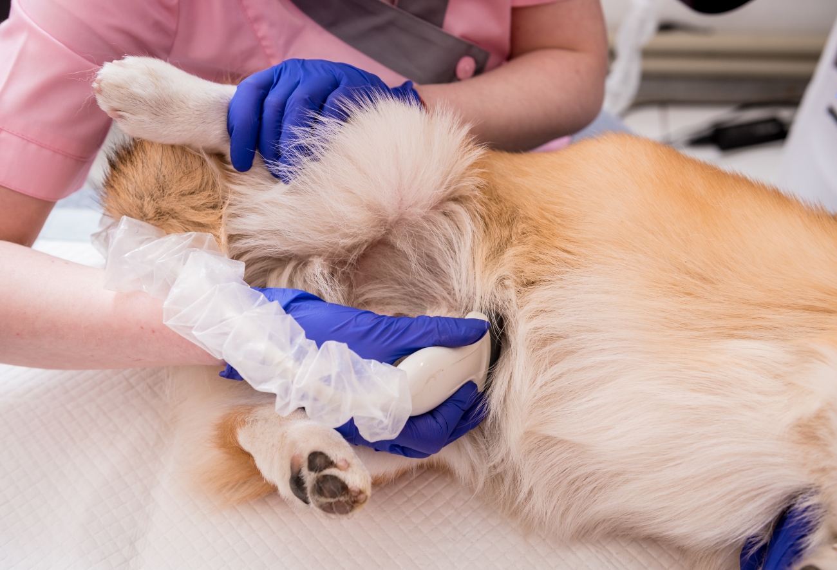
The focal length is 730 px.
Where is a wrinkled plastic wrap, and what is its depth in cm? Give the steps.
Pixel: (255, 330)
Endpoints: (107, 232), (401, 427)
Span in the image = sqrt((401 - 107)^2 + (427 - 232)^2) = 353 px
Real span ≈ 25.0 cm
Distance from the camera = focal length * real span / span in the image = 730 * 25.0 / 353 = 51.7 cm
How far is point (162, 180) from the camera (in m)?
0.615
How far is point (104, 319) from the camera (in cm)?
56.8
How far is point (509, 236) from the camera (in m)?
0.602
